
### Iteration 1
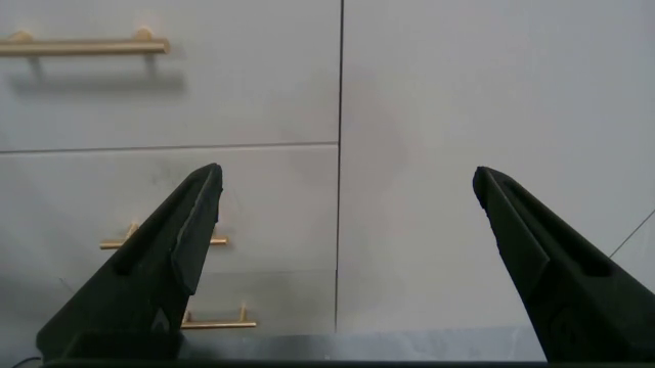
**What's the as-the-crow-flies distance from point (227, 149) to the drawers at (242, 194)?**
68 millimetres


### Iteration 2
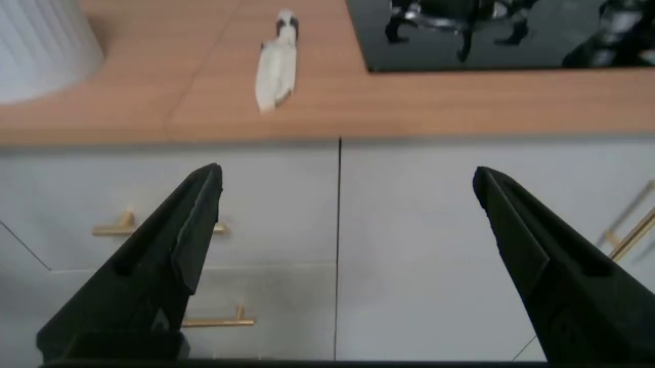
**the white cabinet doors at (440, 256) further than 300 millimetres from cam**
Yes

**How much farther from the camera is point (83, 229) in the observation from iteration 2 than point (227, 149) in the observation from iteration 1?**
81 millimetres

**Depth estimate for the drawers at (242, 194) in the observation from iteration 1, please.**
388 millimetres


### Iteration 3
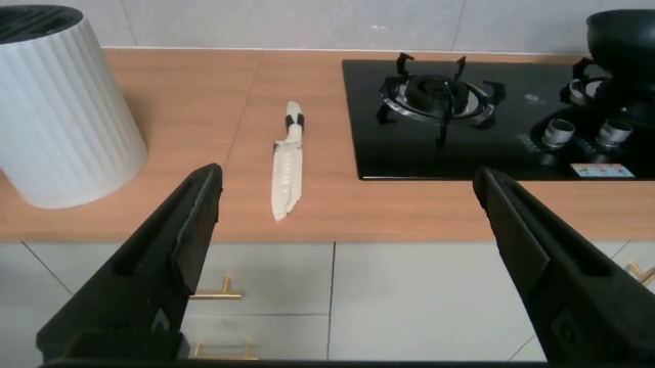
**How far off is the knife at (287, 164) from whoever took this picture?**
450 millimetres

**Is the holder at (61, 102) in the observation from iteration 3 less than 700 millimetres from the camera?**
Yes

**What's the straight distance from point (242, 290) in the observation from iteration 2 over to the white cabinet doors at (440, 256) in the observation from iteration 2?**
346 millimetres

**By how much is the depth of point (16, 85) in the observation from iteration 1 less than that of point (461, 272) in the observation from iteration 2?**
322 millimetres

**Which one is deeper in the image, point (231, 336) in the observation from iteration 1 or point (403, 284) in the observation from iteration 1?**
Point (231, 336) in the observation from iteration 1

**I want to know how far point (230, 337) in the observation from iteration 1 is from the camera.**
697 millimetres

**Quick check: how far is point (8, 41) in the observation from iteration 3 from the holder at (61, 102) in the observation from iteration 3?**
65 millimetres

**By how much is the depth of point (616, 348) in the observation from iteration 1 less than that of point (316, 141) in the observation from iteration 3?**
444 millimetres

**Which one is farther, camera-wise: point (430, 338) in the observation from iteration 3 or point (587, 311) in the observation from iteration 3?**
Point (430, 338) in the observation from iteration 3

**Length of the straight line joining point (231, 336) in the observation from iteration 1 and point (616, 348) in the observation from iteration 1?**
743 millimetres

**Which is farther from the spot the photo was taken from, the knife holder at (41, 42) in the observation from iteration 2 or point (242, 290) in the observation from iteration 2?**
Point (242, 290) in the observation from iteration 2

